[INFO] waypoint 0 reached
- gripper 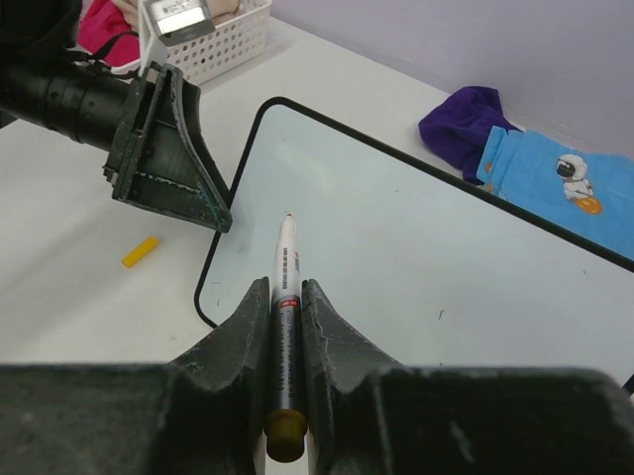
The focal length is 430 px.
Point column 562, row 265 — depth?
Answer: It's about 25.6 centimeters away.
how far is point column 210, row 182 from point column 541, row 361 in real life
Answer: ~24.7 centimeters
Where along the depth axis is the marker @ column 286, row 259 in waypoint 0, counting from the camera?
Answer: I'd say 16.4 centimeters.
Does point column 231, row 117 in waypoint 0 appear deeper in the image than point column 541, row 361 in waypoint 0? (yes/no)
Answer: Yes.
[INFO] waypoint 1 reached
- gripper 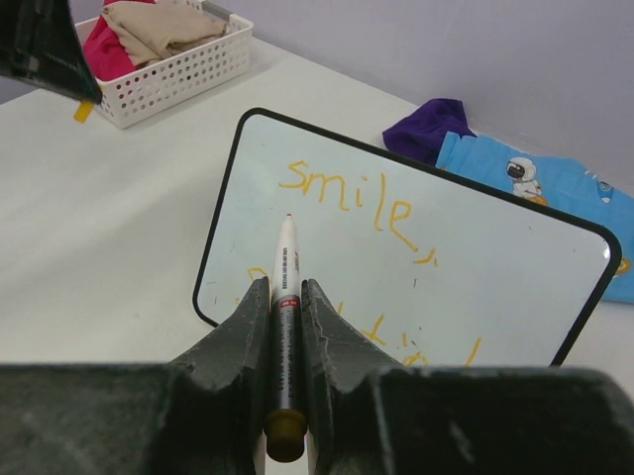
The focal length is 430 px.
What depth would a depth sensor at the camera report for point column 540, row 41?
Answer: Point column 540, row 41 sits about 58.6 centimeters away.
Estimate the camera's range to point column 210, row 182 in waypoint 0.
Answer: Roughly 30.6 centimeters from the viewpoint.
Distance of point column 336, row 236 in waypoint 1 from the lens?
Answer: The camera is 34.8 centimeters from point column 336, row 236 in waypoint 1.
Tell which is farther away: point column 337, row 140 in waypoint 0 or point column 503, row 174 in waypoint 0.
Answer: Point column 503, row 174 in waypoint 0 is the farther one.
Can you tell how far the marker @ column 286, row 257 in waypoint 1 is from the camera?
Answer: I'd say 16.8 centimeters.
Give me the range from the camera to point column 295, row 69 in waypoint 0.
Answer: 69.6 centimeters.
